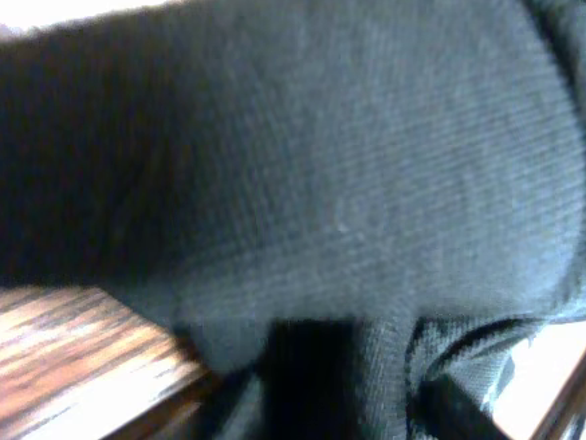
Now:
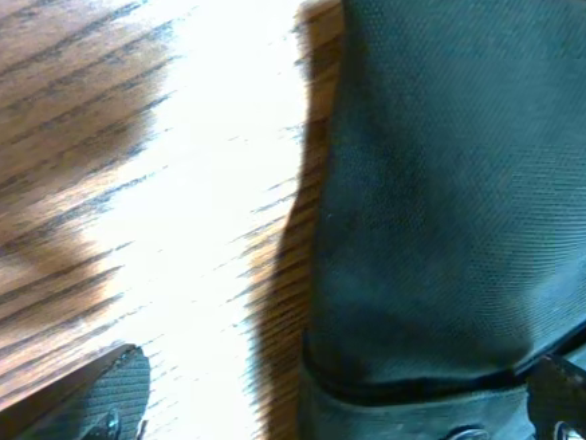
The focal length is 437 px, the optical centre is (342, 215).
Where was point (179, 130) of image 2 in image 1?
out of view
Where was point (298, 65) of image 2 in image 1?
out of view
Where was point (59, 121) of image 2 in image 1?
out of view
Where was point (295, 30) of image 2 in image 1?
out of view
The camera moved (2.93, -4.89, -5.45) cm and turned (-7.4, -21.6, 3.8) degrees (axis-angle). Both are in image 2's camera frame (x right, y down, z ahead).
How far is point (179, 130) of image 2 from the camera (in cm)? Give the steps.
Same point in image 1: out of view, so can't triangulate
Depth ~ 9.9 cm
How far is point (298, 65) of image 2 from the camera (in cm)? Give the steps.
Same point in image 1: out of view, so can't triangulate
Depth ~ 10.6 cm
